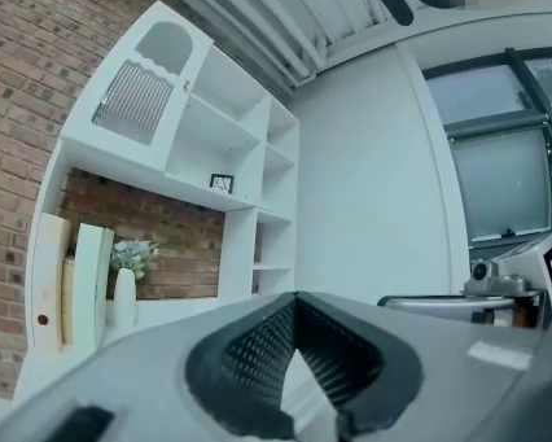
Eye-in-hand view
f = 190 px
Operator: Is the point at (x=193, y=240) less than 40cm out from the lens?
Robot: nope
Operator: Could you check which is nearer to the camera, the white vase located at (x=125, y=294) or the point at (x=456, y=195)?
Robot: the white vase located at (x=125, y=294)
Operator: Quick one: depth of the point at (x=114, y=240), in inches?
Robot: 25.4in
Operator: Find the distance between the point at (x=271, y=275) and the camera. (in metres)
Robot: 1.055m
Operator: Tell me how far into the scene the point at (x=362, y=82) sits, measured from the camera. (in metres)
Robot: 1.247m
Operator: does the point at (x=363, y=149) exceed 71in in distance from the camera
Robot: nope
